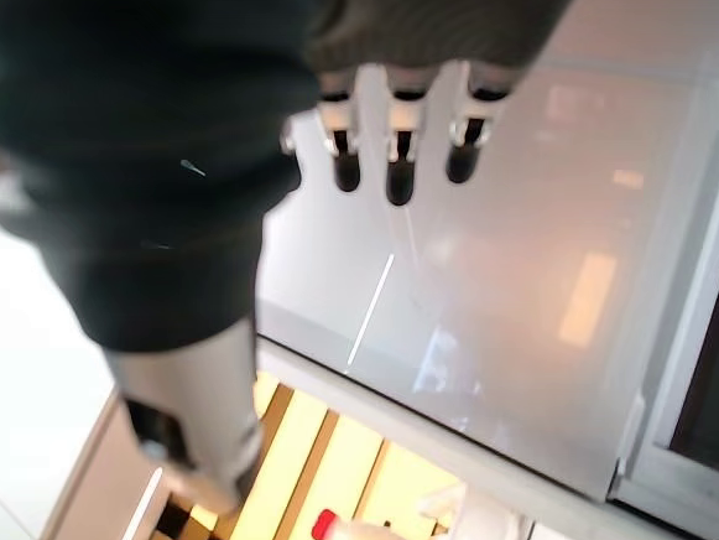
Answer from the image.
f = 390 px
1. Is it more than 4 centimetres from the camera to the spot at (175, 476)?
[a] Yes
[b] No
[a]
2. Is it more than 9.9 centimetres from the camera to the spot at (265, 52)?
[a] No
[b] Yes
[a]
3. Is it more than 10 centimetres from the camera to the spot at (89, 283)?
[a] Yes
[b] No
[b]
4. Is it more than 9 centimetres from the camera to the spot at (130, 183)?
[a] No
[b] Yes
[a]
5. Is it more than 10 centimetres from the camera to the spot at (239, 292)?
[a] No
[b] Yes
[a]
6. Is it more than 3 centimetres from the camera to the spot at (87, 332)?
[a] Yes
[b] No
[a]
